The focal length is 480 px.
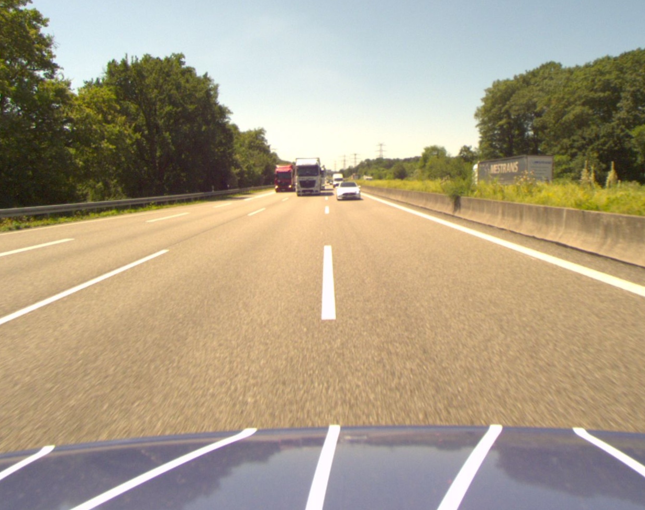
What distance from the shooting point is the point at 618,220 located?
834 centimetres

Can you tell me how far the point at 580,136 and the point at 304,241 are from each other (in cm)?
7938

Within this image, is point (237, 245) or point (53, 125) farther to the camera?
point (53, 125)

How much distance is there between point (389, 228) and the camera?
1541cm

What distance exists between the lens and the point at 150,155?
51.9m

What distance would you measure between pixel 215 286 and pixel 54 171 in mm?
23053

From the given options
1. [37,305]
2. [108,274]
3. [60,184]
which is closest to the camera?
[37,305]

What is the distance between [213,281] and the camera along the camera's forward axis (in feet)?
27.3

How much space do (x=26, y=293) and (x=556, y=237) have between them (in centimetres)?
1013

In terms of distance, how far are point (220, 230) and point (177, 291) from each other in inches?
358

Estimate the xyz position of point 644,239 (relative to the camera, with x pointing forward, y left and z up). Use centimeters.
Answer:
(750, -514, 27)

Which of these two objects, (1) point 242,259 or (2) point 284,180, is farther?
(2) point 284,180

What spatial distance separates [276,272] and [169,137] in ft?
129

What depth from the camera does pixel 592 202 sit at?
37.5 ft

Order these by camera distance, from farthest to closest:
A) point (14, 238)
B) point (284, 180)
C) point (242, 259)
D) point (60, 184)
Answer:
point (284, 180)
point (60, 184)
point (14, 238)
point (242, 259)

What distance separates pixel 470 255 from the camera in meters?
9.93

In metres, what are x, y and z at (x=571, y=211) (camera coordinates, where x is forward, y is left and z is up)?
(10.42, -5.55, 0.99)

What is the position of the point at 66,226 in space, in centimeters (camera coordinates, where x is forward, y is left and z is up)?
(2004, 1059, 125)

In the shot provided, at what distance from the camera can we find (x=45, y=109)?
90.9ft

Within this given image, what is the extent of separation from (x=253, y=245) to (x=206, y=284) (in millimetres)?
4652

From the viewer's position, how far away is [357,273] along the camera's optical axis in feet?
28.1

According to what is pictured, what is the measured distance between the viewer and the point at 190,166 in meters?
49.7

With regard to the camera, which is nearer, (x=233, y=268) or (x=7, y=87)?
(x=233, y=268)
